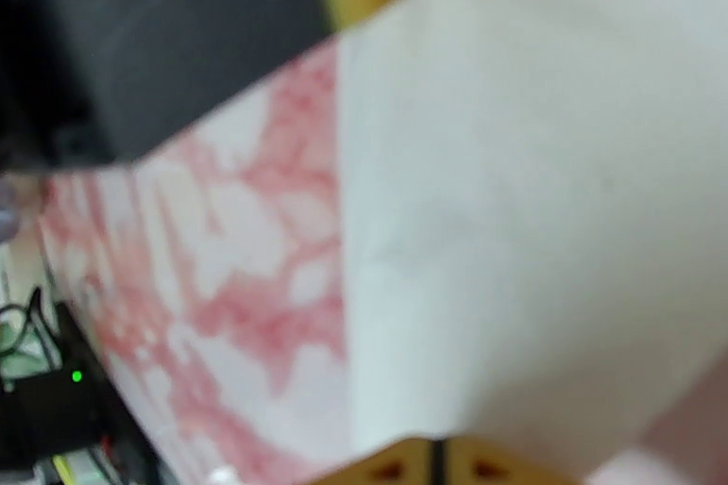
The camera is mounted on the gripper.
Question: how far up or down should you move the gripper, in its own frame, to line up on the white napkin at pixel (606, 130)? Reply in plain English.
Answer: 0.045 meters up.

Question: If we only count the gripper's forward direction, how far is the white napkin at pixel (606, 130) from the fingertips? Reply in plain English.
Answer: I'd say 0.029 meters.

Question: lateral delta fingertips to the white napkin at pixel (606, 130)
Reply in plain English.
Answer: 0.023 meters to the right, more or less.

